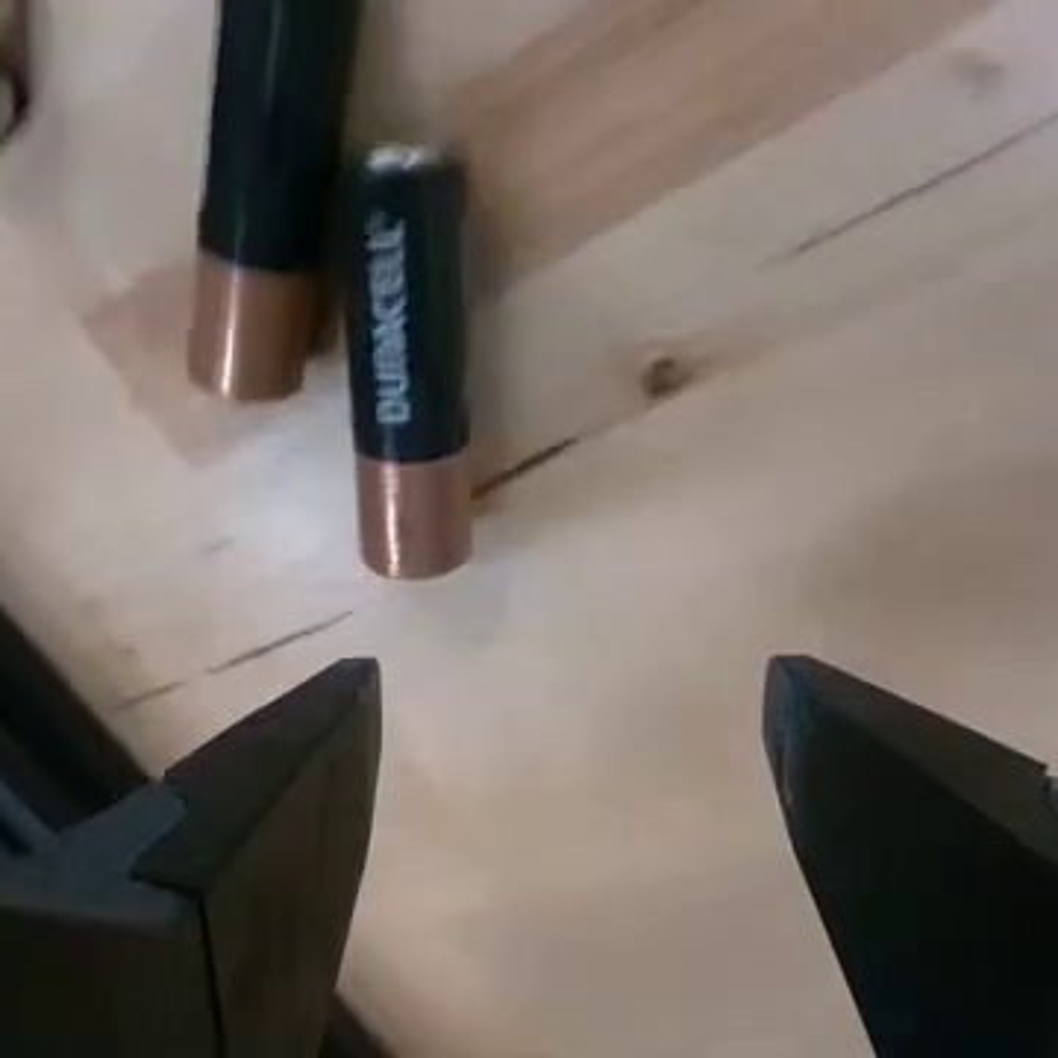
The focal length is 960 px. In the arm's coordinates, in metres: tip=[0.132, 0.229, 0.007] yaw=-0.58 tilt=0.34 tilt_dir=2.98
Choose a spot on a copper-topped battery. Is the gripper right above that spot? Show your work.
Copper-topped battery: at (280, 63)
Where the gripper would land: (628, 600)
Gap right in the image ≈ -0.036 m
Gap up in the image ≈ 0.066 m
Image right, in the arm's axes = (cos(yaw), sin(yaw)) = (cos(-0.58), sin(-0.58)) = (0.836, -0.548)
Image up, in the arm's axes = (-sin(yaw), cos(yaw)) = (0.548, 0.836)
Move = gap right × image right + gap up × image up = -0.036 × (0.836, -0.548) + 0.066 × (0.548, 0.836) = (0.006, 0.075) m
Goal = tip + move = (0.132, 0.229) + (0.006, 0.075) = (0.138, 0.304) m
Length of the move = √(0.006² + 0.075²) = 0.075 m
Lined up (within 0.02 m)? 0.075 ≥ 0.02, so no
